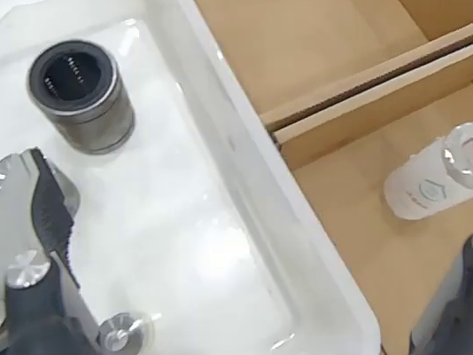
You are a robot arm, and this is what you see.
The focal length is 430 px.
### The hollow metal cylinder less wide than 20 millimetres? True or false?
false

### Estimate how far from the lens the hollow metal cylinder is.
around 263 millimetres

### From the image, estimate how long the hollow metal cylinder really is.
around 75 millimetres

